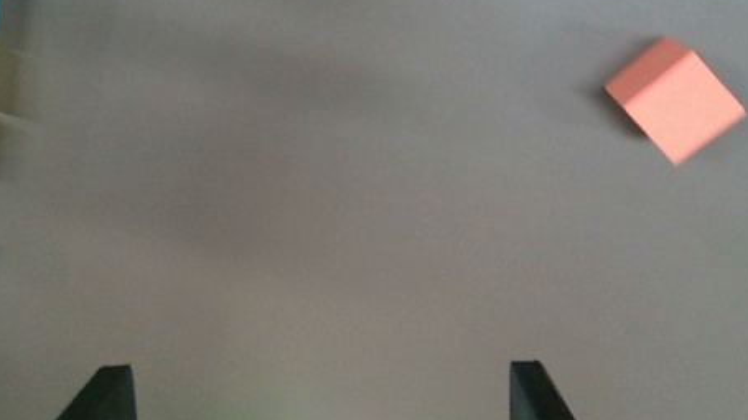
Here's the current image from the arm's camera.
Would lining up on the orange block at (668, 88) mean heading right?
yes
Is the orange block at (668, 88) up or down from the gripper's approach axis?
up
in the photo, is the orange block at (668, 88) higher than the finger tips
yes
